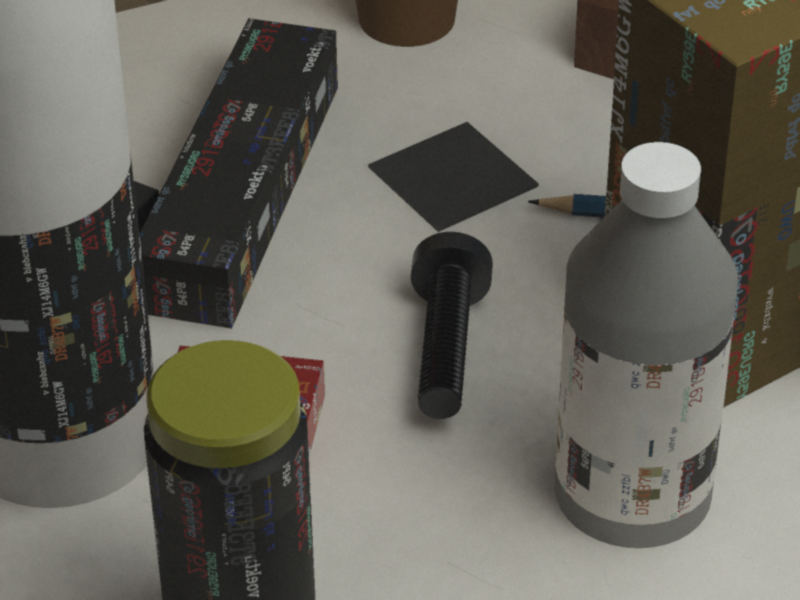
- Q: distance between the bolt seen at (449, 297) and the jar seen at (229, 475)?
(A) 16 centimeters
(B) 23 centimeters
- (B) 23 centimeters
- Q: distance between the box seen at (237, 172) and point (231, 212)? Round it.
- 3 centimeters
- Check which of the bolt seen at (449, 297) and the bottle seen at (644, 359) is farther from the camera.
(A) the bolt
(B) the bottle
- (A) the bolt
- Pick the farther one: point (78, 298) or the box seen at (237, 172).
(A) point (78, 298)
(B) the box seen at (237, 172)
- (B) the box seen at (237, 172)
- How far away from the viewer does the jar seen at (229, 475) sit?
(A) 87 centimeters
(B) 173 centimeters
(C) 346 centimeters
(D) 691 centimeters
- (A) 87 centimeters
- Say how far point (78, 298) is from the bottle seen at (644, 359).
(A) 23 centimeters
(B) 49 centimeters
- (A) 23 centimeters
